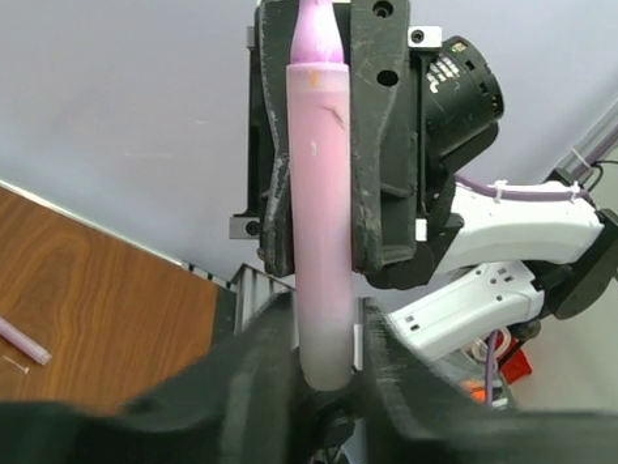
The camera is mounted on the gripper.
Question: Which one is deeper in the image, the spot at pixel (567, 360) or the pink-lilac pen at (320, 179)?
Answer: The spot at pixel (567, 360)

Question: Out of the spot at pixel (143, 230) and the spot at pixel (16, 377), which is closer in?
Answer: The spot at pixel (16, 377)

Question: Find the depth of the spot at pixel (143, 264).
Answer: 26 inches

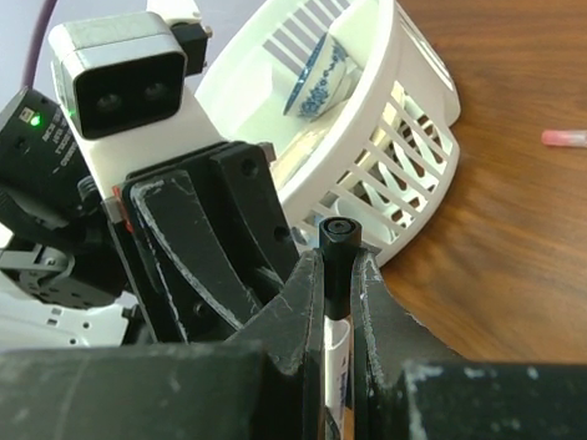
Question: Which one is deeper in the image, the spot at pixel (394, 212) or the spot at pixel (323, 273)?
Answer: The spot at pixel (394, 212)

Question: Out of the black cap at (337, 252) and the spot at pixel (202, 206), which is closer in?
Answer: The black cap at (337, 252)

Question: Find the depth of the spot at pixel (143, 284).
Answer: 9 inches

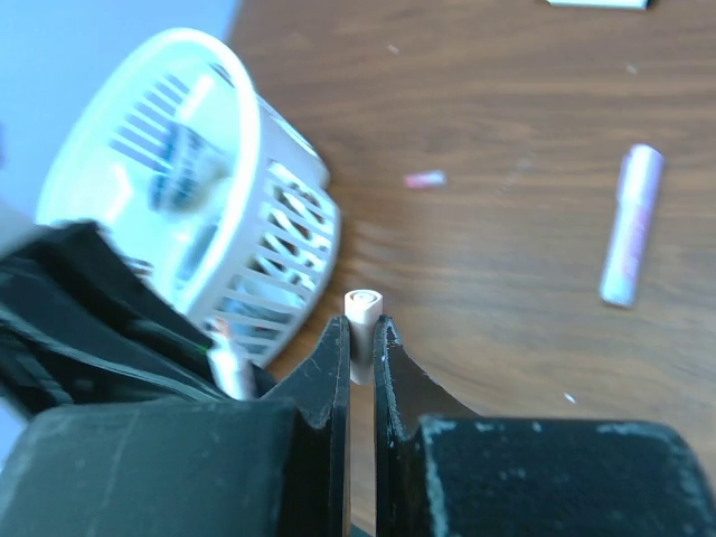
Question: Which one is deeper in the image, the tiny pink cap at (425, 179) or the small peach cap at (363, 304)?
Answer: The tiny pink cap

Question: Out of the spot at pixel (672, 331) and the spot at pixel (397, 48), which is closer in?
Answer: The spot at pixel (672, 331)

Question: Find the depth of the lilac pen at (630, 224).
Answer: 12 inches

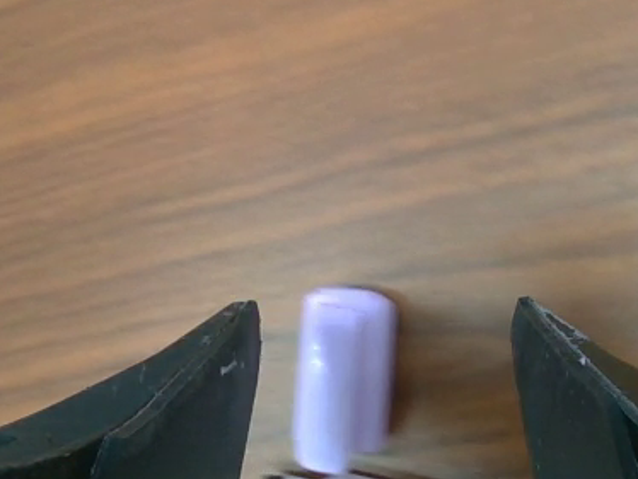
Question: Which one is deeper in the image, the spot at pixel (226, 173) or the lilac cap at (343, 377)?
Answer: The spot at pixel (226, 173)

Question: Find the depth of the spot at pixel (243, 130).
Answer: 8 inches

